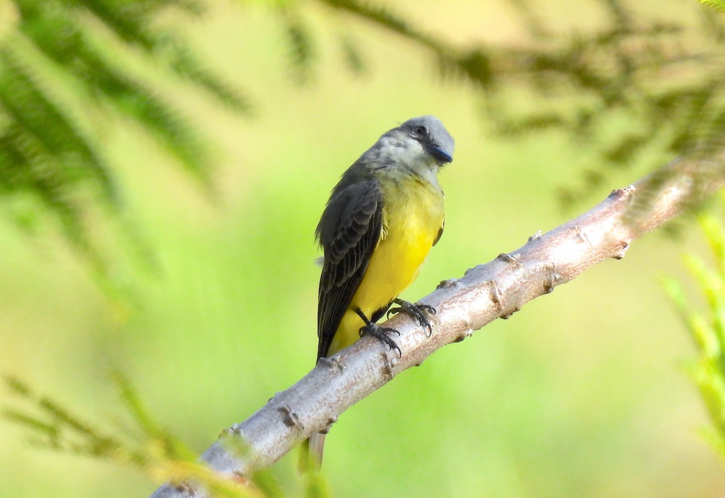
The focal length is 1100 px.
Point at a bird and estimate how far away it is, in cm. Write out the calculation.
Pixel: (378, 240)
Endpoints: (303, 469), (428, 115)
Apparent size = sqrt((428 - 303)**2 + (469 - 115)**2) = 375 px
Real size ~ 19.5 cm
Distance = focal length * real size / apparent size = 1100 * 19.5 / 375 = 57.2 cm
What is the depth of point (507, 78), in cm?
31.8
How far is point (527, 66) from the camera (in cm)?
31.5
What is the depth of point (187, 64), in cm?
36.6
